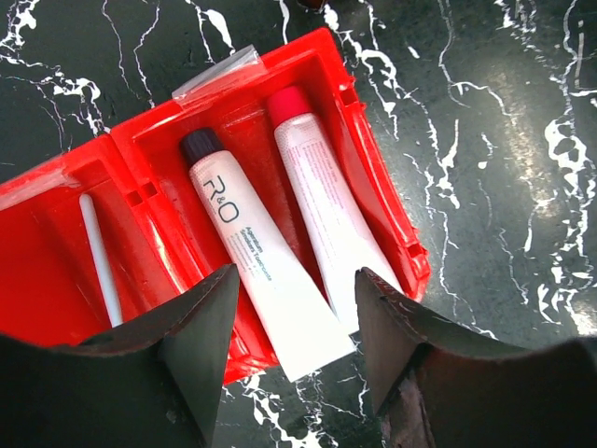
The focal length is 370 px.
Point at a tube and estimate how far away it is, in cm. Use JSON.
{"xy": [308, 336], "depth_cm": 22.9}
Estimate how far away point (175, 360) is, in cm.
7.6
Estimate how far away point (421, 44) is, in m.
0.25
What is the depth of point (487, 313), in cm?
29.3
